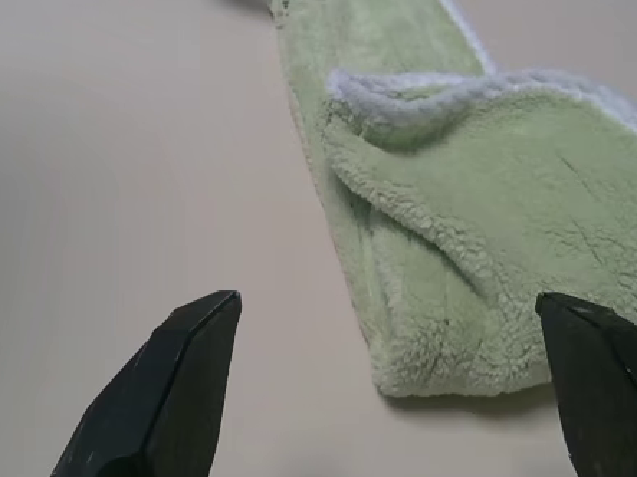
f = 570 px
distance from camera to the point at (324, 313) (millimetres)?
200
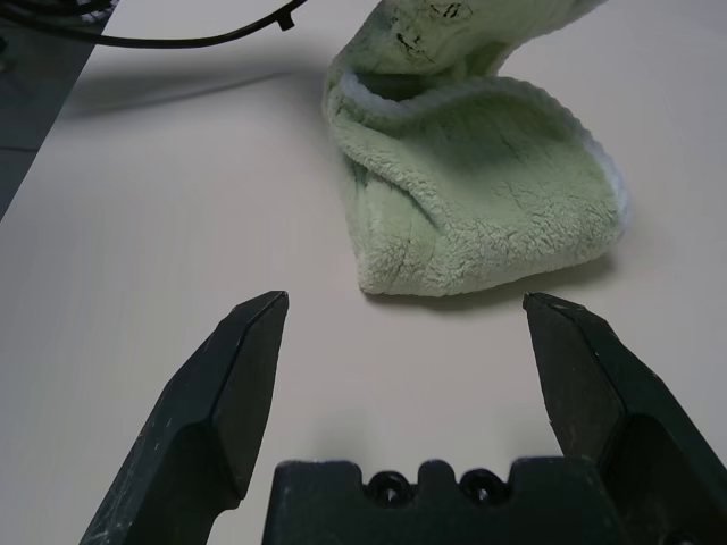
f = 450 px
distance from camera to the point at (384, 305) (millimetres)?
203
